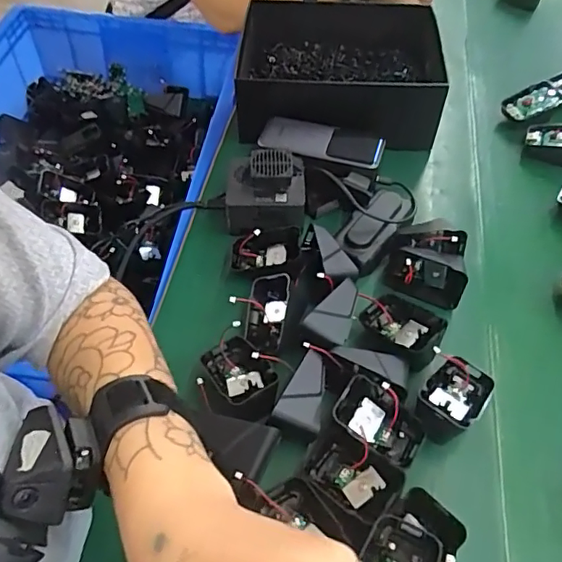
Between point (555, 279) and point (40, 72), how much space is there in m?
0.858

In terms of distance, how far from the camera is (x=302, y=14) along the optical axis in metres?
0.700

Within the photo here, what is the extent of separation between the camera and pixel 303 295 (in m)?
0.487

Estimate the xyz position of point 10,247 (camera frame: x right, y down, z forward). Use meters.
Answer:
(-0.144, -0.018, 0.282)

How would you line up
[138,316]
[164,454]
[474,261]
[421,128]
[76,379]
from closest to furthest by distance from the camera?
[164,454], [76,379], [138,316], [474,261], [421,128]

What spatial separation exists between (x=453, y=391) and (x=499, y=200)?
27.5cm

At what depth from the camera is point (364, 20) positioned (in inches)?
26.74

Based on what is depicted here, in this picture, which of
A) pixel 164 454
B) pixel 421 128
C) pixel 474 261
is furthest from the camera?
pixel 421 128

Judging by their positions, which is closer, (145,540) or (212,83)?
(145,540)

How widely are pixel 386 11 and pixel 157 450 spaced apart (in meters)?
0.618

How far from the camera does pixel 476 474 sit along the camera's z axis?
400mm

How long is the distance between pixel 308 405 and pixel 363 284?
156 mm

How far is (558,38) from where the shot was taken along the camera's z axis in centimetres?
86.5

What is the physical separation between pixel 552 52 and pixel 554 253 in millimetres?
488

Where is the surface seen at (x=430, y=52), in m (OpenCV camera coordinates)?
(0.186, -0.284, 0.662)

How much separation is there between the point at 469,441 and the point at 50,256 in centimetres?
33.0

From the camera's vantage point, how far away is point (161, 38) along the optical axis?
0.897m

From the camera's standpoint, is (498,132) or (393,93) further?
(498,132)

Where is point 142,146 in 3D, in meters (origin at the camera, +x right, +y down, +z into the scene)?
(-0.204, -0.197, 0.781)

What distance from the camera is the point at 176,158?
788 mm

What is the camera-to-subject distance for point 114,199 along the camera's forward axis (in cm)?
71.4

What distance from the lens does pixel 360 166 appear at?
1.787ft

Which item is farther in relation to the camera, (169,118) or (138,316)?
(169,118)
